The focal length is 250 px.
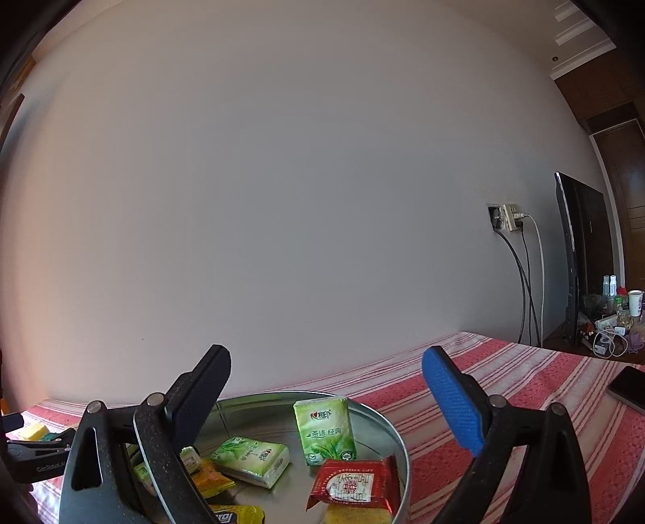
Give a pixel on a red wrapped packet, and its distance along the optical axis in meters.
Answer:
(353, 484), 0.122 meters

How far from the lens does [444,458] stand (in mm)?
181

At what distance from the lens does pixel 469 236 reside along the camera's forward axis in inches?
21.90

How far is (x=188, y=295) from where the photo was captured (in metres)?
0.41

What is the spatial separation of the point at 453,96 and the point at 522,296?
2.272 ft

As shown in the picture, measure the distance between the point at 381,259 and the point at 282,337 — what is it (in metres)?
0.25

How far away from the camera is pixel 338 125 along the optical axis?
0.47 meters

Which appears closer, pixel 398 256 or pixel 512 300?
pixel 398 256

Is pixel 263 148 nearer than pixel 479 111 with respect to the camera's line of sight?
Yes

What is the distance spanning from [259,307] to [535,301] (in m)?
0.86

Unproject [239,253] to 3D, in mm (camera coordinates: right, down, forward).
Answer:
(-153, -43, 432)

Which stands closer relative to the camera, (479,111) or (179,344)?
(179,344)

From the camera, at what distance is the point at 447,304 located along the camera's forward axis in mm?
537

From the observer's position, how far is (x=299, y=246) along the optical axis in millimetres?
458

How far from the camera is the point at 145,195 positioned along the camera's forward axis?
385mm

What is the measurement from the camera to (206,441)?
23.7 centimetres

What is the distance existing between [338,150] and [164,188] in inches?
14.33

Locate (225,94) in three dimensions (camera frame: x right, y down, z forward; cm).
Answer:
(-21.8, -40.6, 41.1)
